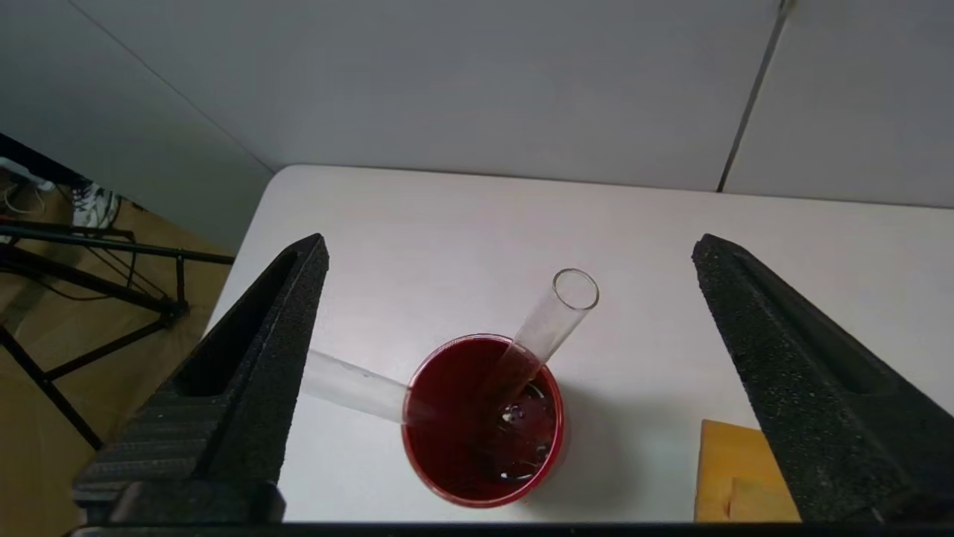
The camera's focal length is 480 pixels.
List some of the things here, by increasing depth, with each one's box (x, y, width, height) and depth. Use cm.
- red cup: [402, 334, 162, 174], 27.0 cm
- black metal stand: [0, 221, 234, 229], 111.7 cm
- shoe: [72, 181, 47, 48], 167.4 cm

